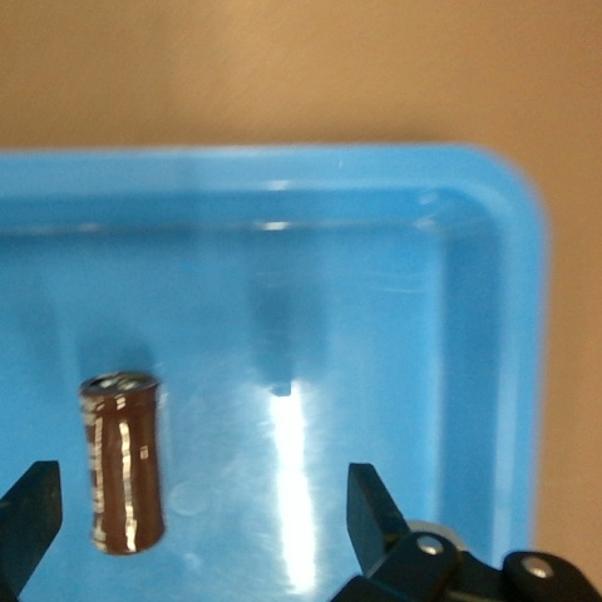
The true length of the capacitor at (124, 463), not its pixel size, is 6.5 cm.
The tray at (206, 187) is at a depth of 15.8 cm.
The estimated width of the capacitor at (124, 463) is 2.5 cm.
